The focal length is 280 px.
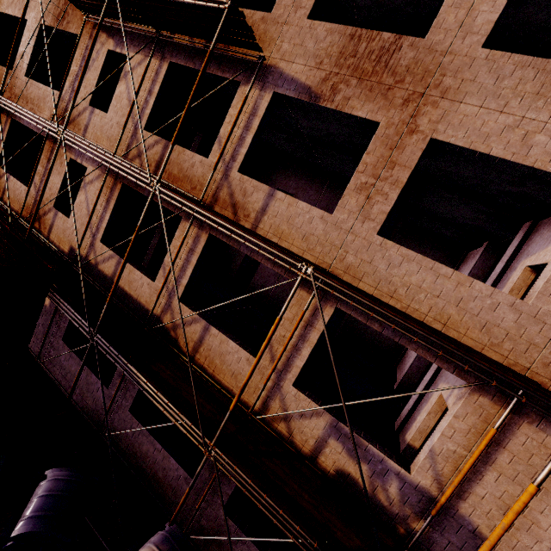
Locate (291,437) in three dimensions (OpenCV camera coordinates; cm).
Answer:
(38, 386, 655)

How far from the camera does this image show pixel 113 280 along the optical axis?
9.14m

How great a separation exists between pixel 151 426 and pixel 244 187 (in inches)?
288

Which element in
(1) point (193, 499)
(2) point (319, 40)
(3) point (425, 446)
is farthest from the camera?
(1) point (193, 499)

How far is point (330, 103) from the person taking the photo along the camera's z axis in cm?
647

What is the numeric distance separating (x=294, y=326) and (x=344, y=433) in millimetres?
2561

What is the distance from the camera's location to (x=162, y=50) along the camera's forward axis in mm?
8633

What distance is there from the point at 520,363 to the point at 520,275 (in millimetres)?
3331

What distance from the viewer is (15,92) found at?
39.1ft

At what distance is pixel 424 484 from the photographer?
17.9ft

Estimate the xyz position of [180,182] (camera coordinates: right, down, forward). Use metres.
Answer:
(-2.82, -2.74, 8.16)

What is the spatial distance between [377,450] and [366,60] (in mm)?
8521

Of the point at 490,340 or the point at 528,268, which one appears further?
the point at 528,268

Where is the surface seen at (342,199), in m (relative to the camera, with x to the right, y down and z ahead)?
(1.52, -1.74, 6.28)

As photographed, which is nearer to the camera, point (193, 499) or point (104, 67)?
point (193, 499)

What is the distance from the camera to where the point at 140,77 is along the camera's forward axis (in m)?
8.96

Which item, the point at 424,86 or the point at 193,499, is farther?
the point at 193,499

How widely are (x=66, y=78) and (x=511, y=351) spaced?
51.5 ft

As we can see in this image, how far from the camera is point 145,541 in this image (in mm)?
5332

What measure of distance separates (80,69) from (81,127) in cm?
226

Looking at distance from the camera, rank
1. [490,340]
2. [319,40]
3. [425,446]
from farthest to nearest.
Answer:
1. [319,40]
2. [425,446]
3. [490,340]

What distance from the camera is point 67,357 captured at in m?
9.93

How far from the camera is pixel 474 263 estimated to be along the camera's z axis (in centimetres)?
1179
